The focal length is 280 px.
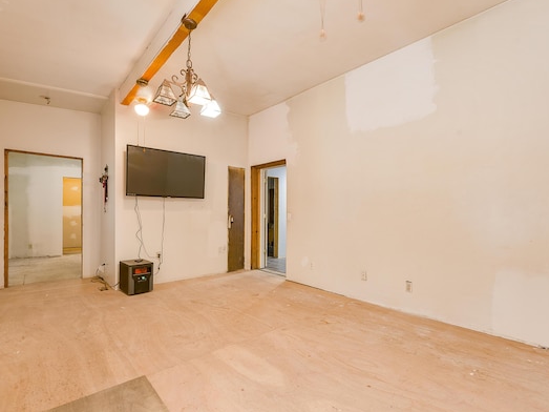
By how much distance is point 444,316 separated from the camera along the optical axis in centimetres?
293

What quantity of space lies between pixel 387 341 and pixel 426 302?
83cm

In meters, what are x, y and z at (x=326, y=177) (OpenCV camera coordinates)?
(0.73, -0.40, 4.05)

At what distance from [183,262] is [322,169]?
2675 millimetres

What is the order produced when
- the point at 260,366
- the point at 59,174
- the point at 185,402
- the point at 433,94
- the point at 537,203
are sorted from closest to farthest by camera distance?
the point at 185,402, the point at 260,366, the point at 537,203, the point at 433,94, the point at 59,174

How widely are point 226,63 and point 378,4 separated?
1748 mm

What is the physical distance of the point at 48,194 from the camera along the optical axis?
22.1 feet

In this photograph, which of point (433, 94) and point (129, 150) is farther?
point (129, 150)

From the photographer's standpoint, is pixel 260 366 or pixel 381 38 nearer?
pixel 260 366

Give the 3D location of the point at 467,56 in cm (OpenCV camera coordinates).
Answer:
(186, -144, 287)

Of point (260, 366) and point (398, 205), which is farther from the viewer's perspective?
point (398, 205)

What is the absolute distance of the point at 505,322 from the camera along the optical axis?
2600 millimetres

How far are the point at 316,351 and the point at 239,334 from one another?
72cm

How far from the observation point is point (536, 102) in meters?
2.51

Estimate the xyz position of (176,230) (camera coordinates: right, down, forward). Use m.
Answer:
(-1.61, 0.41, 4.54)

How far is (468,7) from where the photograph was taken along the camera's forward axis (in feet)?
8.87

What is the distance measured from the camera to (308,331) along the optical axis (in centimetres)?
267

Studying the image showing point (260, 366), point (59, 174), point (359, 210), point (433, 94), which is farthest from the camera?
point (59, 174)

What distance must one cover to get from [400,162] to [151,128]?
3.51 m

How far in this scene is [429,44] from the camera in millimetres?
3104

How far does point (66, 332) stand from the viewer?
2501mm

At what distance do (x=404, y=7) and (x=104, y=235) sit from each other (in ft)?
15.9

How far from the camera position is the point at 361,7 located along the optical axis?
260cm
